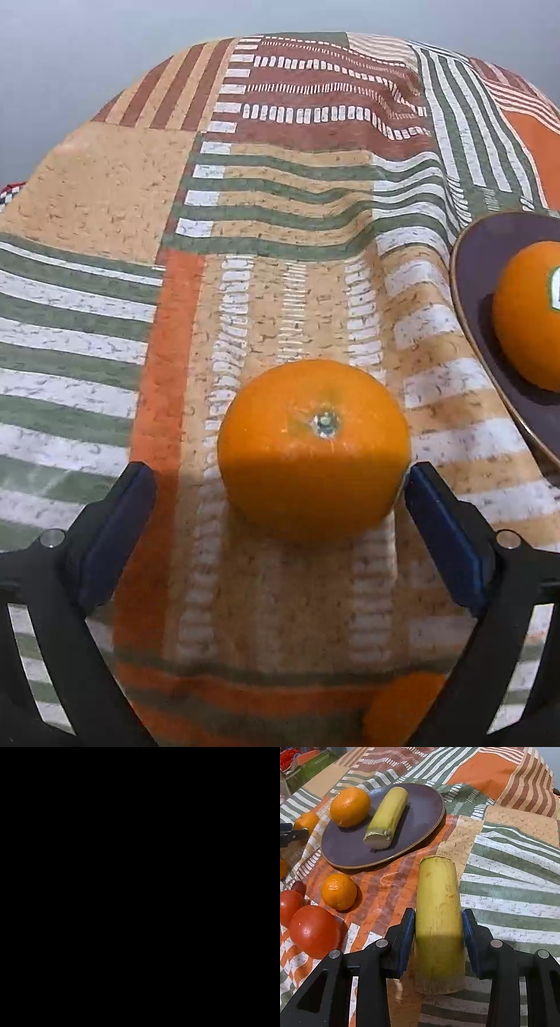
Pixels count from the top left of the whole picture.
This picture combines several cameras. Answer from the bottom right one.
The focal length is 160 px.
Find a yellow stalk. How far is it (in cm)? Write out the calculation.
Location: (439, 910)
Edges: (415, 924), (462, 926)
Size in the image = √((462 − 415)² + (926 − 924)²) = 47 px
Physical size ≈ 3.0 cm
Distance from the camera = focal length × physical size ÷ size in the image = 160 × 3.0 ÷ 47 = 10.2 cm
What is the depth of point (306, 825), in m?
0.210
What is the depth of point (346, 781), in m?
0.312
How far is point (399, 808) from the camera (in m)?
0.193
